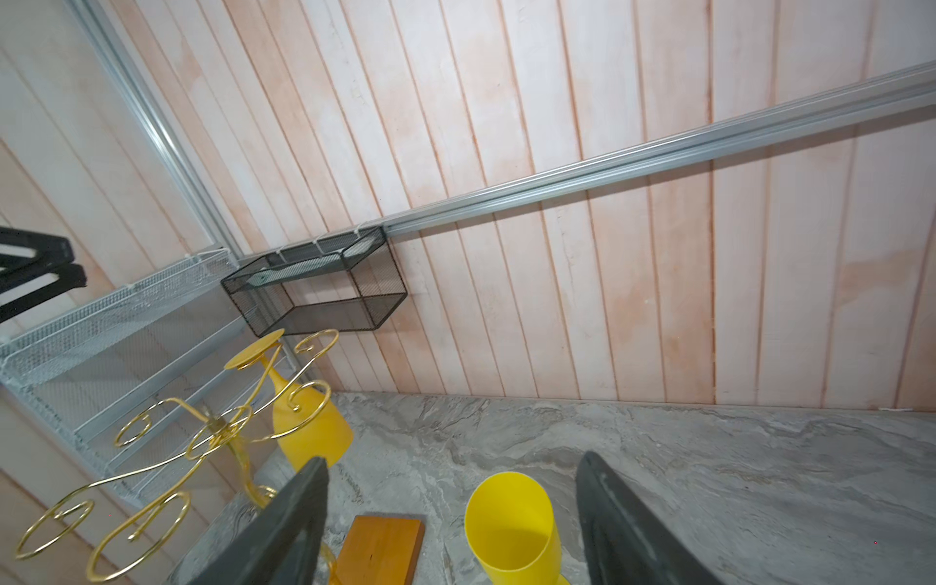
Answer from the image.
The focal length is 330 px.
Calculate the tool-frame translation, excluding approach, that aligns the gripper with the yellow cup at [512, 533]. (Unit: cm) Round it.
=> 7 cm right / 28 cm down
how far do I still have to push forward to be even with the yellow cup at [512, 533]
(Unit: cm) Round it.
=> ~14 cm
